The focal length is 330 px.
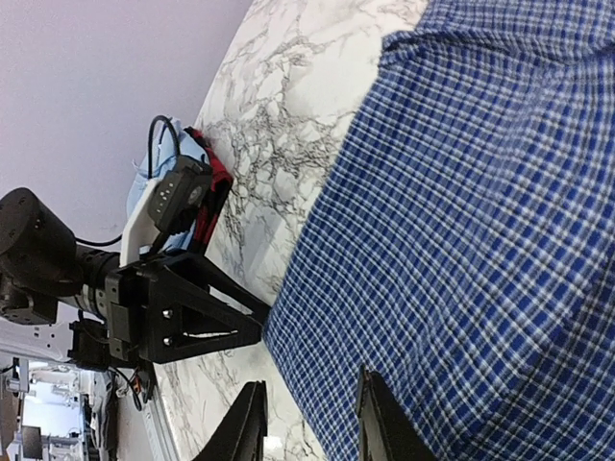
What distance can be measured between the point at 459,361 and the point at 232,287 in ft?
0.59

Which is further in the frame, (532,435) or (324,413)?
(324,413)

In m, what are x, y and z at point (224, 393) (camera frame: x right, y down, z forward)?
(-0.071, 0.156, 0.282)

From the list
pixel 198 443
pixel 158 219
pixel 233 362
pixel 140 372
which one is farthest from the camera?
pixel 140 372

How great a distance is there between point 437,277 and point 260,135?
260 millimetres

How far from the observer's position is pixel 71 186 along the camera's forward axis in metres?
0.54

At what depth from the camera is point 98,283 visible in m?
0.22

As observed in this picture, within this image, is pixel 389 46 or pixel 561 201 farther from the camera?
pixel 389 46

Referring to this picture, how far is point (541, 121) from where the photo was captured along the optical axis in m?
0.09

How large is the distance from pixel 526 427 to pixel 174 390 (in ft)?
1.37

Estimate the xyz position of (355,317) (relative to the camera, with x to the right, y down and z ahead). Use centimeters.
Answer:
(2.8, 4.5, 16.1)

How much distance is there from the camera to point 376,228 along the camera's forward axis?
163mm

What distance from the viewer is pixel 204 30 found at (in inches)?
21.55

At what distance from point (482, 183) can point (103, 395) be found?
0.97 meters

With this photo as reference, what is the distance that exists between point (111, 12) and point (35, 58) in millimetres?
168

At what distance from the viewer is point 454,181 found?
132mm

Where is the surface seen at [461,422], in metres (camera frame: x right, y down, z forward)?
(0.054, 0.064, 0.088)

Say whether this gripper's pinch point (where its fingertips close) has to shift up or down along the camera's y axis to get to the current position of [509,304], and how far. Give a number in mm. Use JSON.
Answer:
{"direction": "up", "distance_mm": 28}

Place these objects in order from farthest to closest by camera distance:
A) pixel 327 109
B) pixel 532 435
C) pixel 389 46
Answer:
pixel 327 109, pixel 389 46, pixel 532 435

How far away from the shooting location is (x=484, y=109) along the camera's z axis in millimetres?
124

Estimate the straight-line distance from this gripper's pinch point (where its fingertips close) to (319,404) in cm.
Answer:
8.4

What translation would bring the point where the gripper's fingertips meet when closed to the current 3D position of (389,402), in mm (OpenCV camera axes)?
(22, -6, -17)

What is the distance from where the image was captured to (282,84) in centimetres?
32.9

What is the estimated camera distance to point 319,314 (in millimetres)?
181

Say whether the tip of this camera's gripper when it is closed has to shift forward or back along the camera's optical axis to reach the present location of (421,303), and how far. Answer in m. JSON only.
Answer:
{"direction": "forward", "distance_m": 0.036}

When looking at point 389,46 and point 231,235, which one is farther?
point 231,235

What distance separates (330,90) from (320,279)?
159 mm
